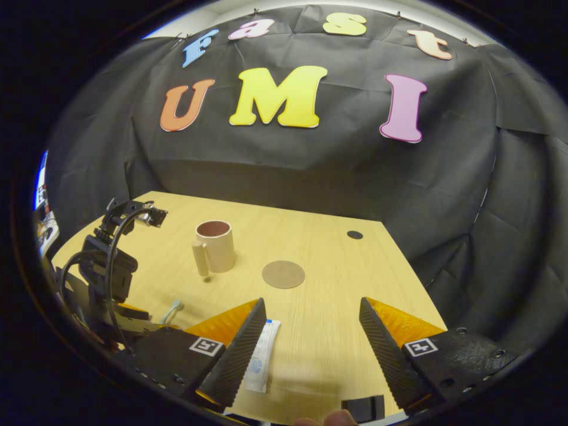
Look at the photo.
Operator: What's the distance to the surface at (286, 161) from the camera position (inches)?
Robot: 26.3in
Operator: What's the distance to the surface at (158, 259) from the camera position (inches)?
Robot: 14.3in
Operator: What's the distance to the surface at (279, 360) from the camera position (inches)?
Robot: 7.4in
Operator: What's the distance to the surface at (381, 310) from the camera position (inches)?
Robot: 4.1in
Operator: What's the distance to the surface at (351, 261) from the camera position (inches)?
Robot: 16.9in
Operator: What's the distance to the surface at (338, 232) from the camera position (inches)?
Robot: 22.5in
